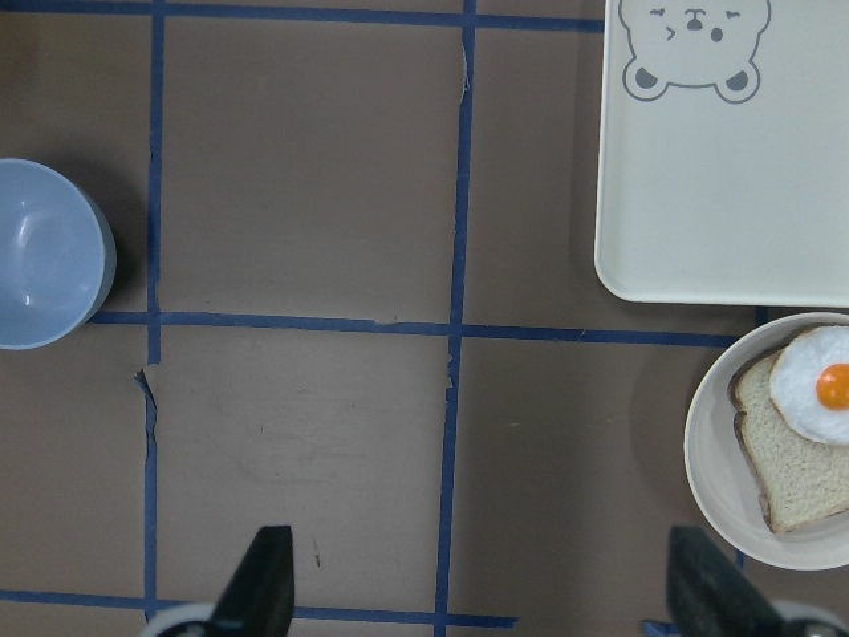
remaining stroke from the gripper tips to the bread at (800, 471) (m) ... 0.31
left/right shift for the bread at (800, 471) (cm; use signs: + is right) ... 27
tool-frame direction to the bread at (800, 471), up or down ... down
